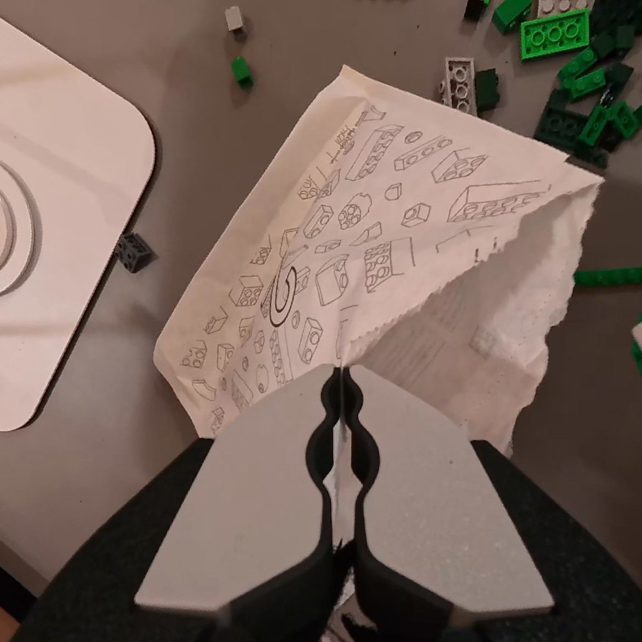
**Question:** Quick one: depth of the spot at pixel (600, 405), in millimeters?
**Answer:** It's roughly 239 millimeters from the lens.

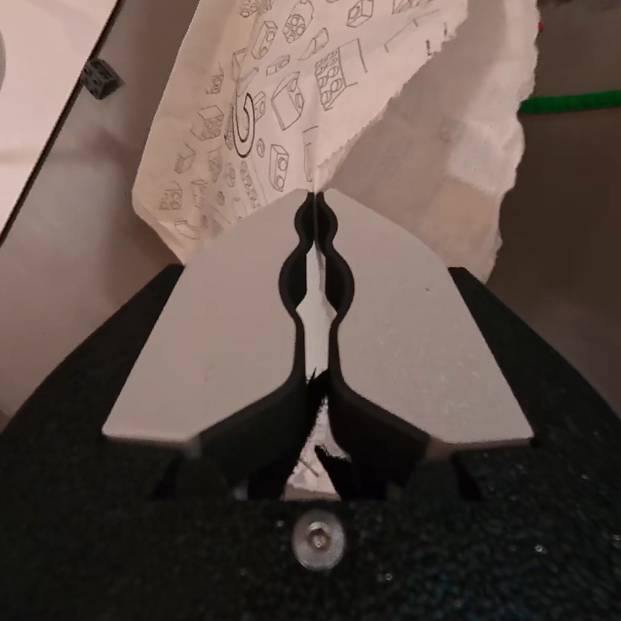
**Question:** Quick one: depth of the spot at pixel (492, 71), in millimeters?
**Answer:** It's roughly 124 millimeters from the lens.

